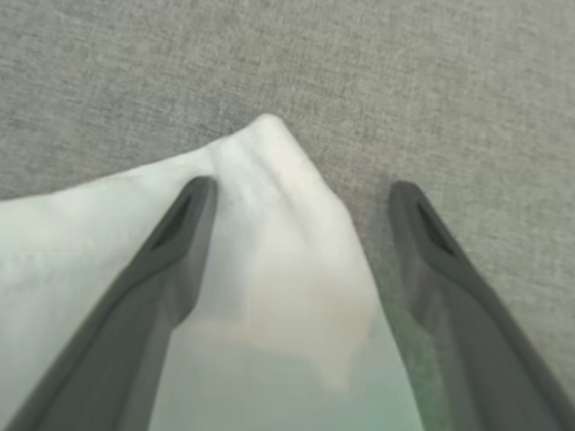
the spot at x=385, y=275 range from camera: 4.2 in.
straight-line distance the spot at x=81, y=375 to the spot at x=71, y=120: 2.5 in.
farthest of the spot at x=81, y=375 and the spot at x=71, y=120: The spot at x=71, y=120.
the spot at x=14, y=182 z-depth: 3.9 in.
